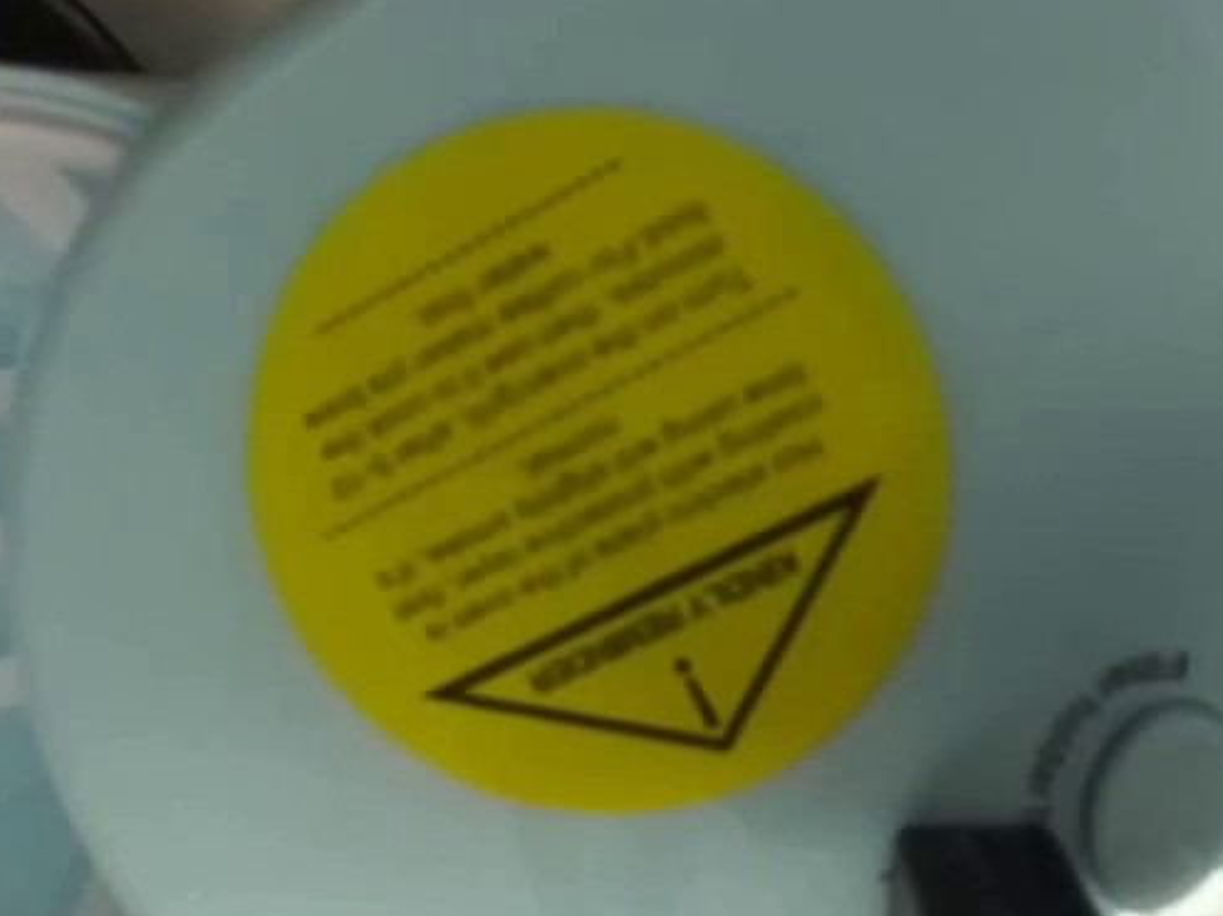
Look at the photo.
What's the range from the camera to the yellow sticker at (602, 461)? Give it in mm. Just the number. 166
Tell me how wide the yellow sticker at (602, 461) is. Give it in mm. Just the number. 65
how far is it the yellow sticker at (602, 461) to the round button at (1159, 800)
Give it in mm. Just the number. 60
